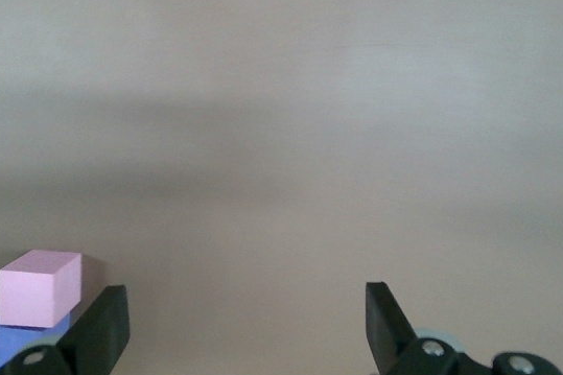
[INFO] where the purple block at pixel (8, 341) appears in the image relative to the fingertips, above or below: below
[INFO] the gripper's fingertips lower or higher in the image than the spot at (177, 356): higher
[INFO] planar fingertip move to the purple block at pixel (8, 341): 0.27 metres to the left / 0.18 metres down
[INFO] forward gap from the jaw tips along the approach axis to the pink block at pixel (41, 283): 0.26 metres
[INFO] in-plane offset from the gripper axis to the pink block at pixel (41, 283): 0.24 metres to the left / 0.12 metres down
